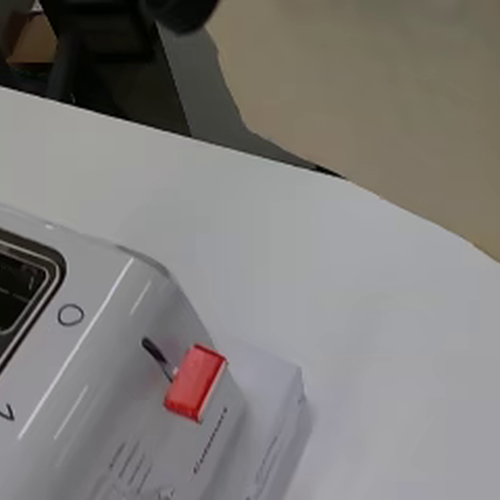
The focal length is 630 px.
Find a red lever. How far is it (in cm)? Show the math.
Position in the image: (192, 382)
Edge pixels: (179, 413), (210, 349)
Size in pixels = sqrt((210 - 179)^2 + (413 - 349)^2) = 71 px
Actual size ≈ 3.6 cm
Distance = focal length * actual size / size in pixels = 630 * 3.6 / 71 = 31.9 cm
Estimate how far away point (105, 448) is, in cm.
30.0
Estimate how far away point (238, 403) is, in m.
0.442
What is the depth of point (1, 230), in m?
0.339
